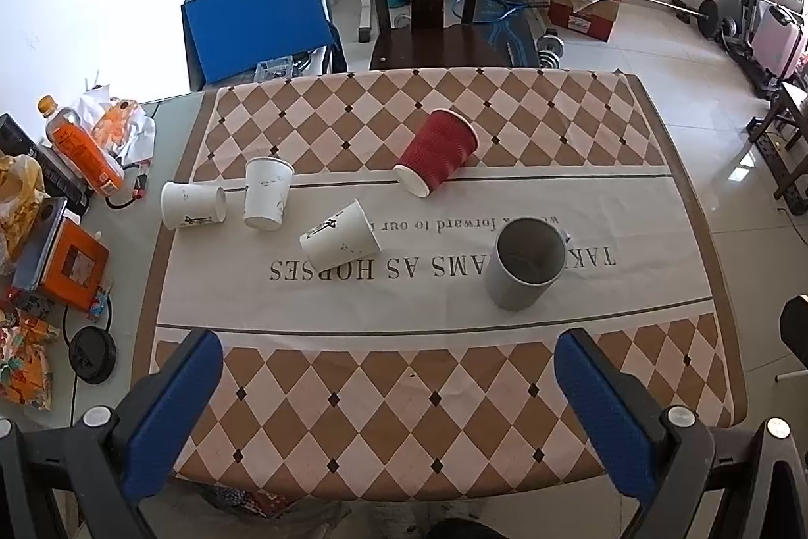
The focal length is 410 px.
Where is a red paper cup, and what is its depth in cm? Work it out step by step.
Location: (439, 152)
Edge pixels: (404, 184), (465, 119)
Span in the image = √((465 - 404)² + (184 - 119)²) = 89 px
True span ≈ 12.6 cm
Depth = focal length × true span / span in the image = 410 × 12.6 / 89 = 58.0 cm
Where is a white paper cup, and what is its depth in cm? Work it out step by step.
Location: (340, 235)
Edge pixels: (308, 261), (371, 225)
Span in the image = √((371 - 308)² + (261 - 225)²) = 73 px
True span ≈ 9.1 cm
Depth = focal length × true span / span in the image = 410 × 9.1 / 73 = 51.1 cm
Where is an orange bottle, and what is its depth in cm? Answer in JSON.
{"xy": [79, 145], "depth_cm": 52.0}
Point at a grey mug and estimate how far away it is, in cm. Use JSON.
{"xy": [525, 262], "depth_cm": 48.4}
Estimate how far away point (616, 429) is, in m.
0.07
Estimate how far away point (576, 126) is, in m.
0.64
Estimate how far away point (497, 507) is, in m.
0.88
